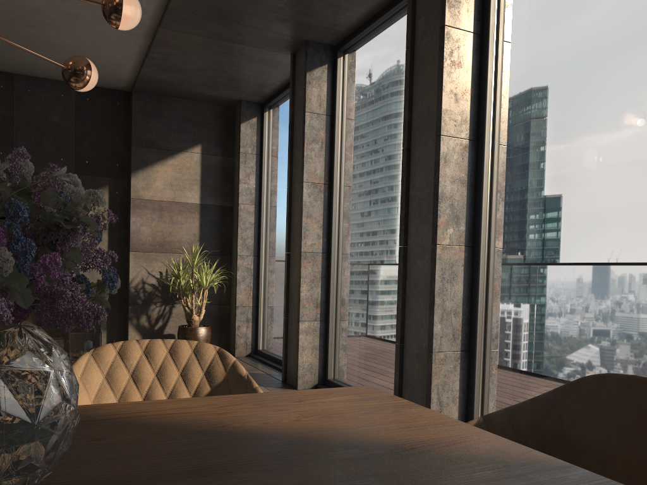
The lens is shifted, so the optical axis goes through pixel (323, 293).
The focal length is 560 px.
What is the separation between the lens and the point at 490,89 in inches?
123

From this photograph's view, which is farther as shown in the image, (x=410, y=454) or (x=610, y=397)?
(x=610, y=397)

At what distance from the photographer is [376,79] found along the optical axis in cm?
428

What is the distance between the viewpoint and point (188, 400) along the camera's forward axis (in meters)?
1.10

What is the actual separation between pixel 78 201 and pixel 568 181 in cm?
256

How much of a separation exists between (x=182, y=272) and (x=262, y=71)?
2.28 metres

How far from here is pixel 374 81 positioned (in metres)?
4.31

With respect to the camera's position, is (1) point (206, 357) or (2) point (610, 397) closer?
(2) point (610, 397)

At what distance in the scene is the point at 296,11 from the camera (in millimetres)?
4246

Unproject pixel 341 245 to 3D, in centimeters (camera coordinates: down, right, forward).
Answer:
(-41, 15, 479)

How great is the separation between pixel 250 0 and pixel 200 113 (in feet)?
8.80

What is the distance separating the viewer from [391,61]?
13.4ft

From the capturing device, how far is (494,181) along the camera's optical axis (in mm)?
3112

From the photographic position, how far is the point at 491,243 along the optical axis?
312cm

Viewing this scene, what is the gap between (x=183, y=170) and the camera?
6.56 metres

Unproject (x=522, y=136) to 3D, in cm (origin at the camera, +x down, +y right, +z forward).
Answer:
(-82, 104, 293)

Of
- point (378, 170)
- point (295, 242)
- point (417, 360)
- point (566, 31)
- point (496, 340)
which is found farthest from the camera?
point (295, 242)

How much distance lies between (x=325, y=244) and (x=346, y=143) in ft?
2.87

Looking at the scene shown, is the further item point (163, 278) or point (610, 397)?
point (163, 278)

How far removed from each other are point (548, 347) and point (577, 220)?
0.63 m

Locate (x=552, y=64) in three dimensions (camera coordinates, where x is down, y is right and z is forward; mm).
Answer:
(-1130, 1130, 2754)

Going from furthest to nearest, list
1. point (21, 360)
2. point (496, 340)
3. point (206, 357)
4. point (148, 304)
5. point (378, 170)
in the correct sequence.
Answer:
point (148, 304) > point (378, 170) > point (496, 340) > point (206, 357) > point (21, 360)

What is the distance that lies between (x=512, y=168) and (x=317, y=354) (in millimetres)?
2526
